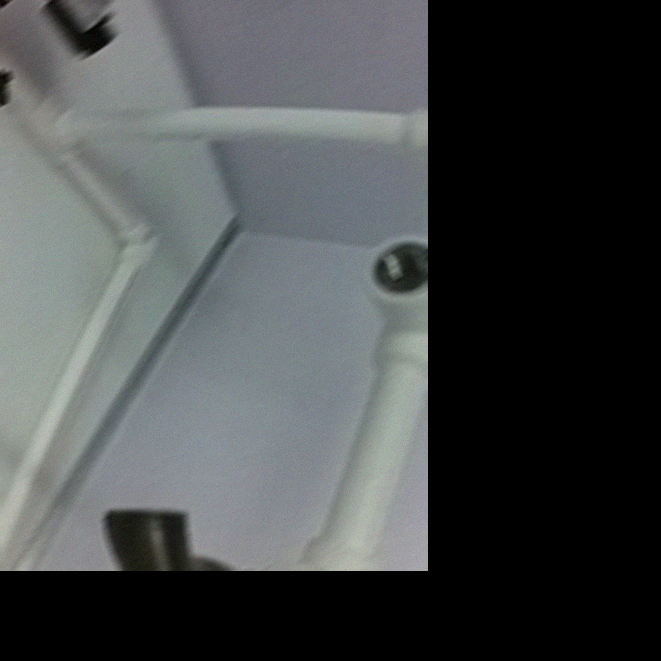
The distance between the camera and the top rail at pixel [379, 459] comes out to 8.9 in.
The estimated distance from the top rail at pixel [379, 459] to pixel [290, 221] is 24.8 in.
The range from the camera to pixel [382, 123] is 13.2 in.
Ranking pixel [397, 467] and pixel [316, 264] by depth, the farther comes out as pixel [316, 264].
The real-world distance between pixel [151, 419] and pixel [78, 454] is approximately 4.4 in.
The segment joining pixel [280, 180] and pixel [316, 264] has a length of 5.0 in.
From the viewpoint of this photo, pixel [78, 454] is 24.7 in away.
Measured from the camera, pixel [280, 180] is 30.7 in away.
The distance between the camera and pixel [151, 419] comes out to 27.6 in.
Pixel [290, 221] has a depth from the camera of 32.7 in.
